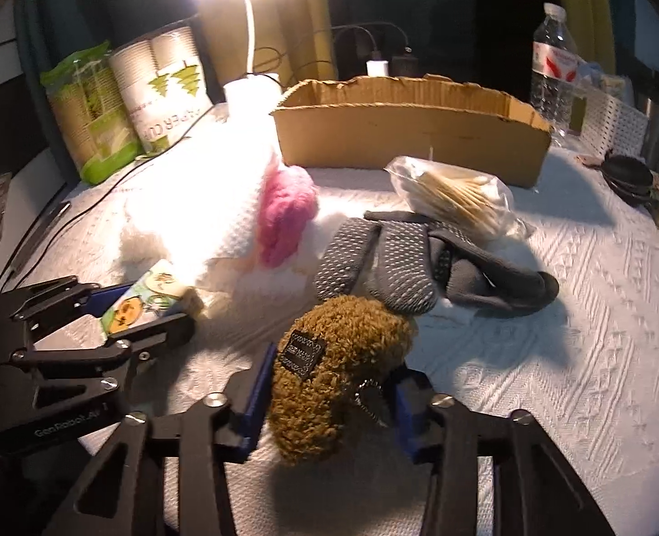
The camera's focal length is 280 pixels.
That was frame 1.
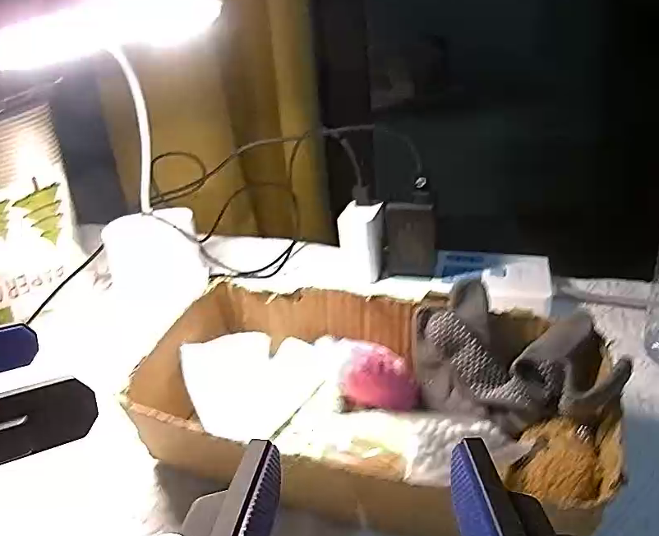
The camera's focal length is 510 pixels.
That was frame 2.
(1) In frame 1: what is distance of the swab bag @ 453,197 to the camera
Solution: Approx. 146 mm
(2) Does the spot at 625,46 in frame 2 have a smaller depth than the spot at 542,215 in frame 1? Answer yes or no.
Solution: No
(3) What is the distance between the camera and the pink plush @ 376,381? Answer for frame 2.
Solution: Approx. 271 mm
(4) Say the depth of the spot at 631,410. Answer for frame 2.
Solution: Approx. 290 mm
